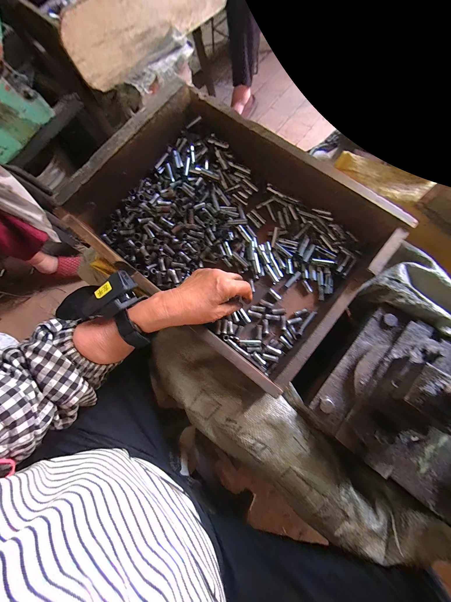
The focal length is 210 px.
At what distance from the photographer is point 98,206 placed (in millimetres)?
377

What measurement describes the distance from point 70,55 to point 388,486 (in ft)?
3.745

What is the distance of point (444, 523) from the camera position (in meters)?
0.258

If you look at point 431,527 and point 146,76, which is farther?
point 146,76

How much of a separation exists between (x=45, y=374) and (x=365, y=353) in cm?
43.3

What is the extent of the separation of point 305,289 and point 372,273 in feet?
0.340

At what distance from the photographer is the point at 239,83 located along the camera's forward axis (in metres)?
0.898

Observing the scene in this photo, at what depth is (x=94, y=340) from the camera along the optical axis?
10.81 inches

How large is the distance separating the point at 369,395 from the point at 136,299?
0.349 metres

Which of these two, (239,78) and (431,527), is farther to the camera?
(239,78)

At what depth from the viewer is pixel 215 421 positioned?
1.193 feet

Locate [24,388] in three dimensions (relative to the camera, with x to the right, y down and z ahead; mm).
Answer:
(-225, 98, 238)

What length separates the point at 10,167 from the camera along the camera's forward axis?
1.936 feet

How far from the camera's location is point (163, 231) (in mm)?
371

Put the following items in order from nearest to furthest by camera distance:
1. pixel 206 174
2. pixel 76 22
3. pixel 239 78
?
pixel 206 174 < pixel 76 22 < pixel 239 78

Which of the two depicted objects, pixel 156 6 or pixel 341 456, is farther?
pixel 156 6

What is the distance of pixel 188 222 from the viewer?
394 millimetres

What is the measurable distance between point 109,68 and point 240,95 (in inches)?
21.90

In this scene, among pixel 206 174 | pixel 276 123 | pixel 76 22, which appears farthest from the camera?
pixel 276 123

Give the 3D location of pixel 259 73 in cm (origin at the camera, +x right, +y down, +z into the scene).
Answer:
(17.8, -119.1, 111.3)

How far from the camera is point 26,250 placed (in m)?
0.745

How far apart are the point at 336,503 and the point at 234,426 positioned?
172 millimetres

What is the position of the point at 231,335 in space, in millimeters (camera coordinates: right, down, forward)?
(10, 59, 362)
